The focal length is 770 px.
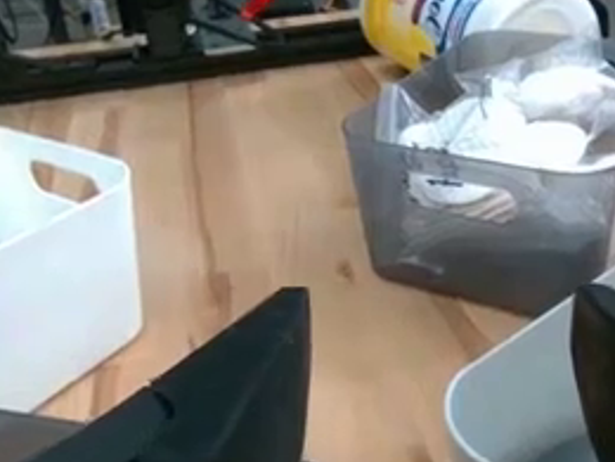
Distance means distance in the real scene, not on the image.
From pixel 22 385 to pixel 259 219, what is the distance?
0.183 metres

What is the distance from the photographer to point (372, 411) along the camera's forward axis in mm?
324

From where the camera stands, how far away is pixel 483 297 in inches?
14.58

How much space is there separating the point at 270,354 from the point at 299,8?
2.631 feet

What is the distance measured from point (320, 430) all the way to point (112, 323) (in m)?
0.114

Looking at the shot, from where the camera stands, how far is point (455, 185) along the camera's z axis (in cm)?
34.5

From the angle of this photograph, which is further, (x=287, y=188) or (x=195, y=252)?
(x=287, y=188)

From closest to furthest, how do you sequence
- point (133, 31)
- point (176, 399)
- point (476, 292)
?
1. point (176, 399)
2. point (476, 292)
3. point (133, 31)

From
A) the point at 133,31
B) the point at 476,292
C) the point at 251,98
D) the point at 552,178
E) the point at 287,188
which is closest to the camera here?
the point at 552,178

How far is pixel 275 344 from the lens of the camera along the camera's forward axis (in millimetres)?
86

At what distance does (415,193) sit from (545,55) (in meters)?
0.187

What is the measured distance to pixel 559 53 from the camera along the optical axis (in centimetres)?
47.4

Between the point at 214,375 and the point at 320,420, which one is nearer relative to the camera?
the point at 214,375

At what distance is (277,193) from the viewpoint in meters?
0.511

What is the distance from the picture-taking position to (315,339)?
37.0cm

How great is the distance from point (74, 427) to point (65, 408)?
134 millimetres

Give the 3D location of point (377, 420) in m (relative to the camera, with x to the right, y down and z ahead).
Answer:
(0.030, 0.078, 0.320)

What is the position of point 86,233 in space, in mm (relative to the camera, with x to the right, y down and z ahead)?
(-92, 1, 336)

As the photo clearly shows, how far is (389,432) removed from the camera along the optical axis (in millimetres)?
314

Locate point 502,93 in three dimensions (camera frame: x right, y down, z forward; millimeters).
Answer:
(116, -81, 444)

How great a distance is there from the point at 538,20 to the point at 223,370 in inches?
19.23

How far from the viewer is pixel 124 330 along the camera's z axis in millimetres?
377

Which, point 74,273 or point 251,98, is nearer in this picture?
point 74,273
